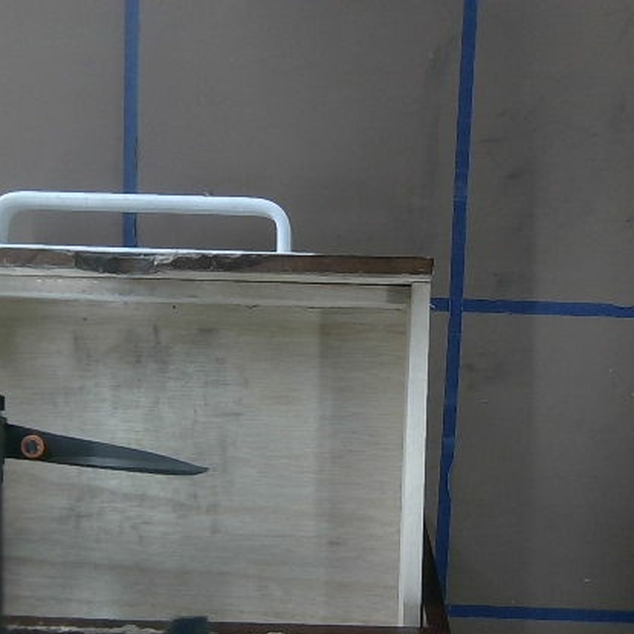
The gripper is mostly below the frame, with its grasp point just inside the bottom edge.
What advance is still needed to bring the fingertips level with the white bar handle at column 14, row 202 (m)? The white bar handle at column 14, row 202: 0.237 metres.
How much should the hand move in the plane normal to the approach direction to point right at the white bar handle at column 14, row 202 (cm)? Move the gripper 20.6 centimetres left and 12.7 centimetres up.
